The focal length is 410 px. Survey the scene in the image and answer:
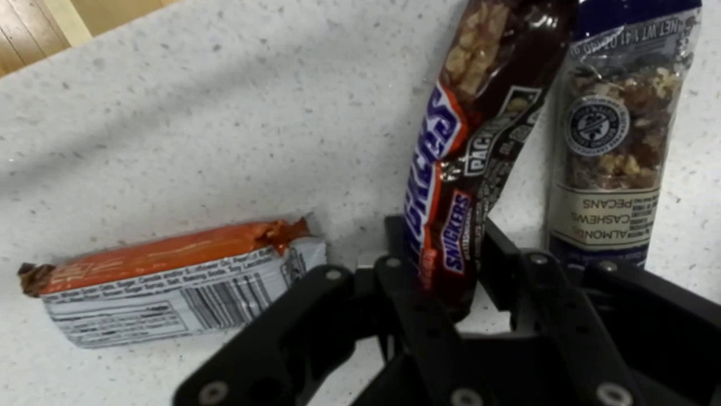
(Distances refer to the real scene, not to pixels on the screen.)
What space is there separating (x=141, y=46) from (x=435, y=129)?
0.346ft

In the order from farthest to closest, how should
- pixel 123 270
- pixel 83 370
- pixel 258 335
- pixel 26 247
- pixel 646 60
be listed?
pixel 83 370 > pixel 26 247 > pixel 123 270 > pixel 646 60 > pixel 258 335

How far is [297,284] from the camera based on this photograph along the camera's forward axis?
115mm

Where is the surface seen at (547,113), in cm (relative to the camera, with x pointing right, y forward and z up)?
(6.6, 14.9, 3.1)

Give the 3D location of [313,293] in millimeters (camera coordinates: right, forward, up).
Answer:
(-14, 110, -26)

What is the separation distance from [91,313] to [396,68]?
15.2cm

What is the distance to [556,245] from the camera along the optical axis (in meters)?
0.161

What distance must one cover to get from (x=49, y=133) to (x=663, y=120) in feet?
0.715

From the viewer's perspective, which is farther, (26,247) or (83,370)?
(83,370)

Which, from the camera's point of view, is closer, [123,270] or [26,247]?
[123,270]

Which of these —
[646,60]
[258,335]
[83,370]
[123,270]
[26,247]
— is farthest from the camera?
[83,370]

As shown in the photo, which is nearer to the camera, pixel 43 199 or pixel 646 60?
pixel 646 60

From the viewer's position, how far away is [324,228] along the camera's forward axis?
172 millimetres

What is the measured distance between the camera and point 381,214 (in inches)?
6.65

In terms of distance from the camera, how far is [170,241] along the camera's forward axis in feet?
0.545

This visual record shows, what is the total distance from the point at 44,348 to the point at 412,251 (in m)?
0.198

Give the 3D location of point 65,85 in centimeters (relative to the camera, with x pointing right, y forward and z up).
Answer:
(-10.8, 14.9, 4.1)

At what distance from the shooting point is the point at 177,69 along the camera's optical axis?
0.145 meters

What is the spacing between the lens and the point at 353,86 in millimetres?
147

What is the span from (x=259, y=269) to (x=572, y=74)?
127 mm

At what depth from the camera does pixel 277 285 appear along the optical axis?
15.5 cm

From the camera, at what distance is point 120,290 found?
6.23 inches

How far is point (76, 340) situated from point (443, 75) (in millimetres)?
180
